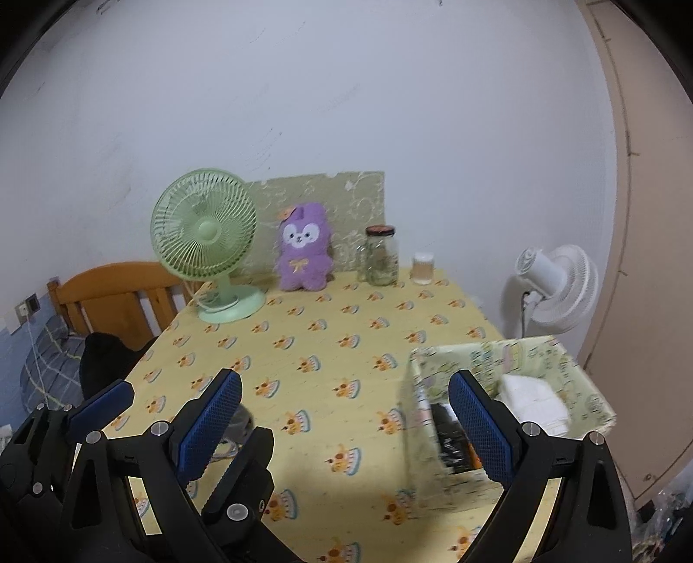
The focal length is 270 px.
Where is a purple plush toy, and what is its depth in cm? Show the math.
Pixel: (304, 264)
Endpoints: (280, 246), (327, 246)
Apparent size = 327 - 280 = 47 px
True size ~ 12.0 cm
Distance = focal length * true size / apparent size = 270 * 12.0 / 47 = 68.9 cm
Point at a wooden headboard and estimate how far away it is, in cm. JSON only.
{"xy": [119, 307], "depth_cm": 74.5}
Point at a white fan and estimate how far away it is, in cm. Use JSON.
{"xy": [564, 278], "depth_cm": 59.1}
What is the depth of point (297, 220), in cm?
65.2
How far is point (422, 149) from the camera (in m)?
0.62
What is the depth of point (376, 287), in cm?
66.1
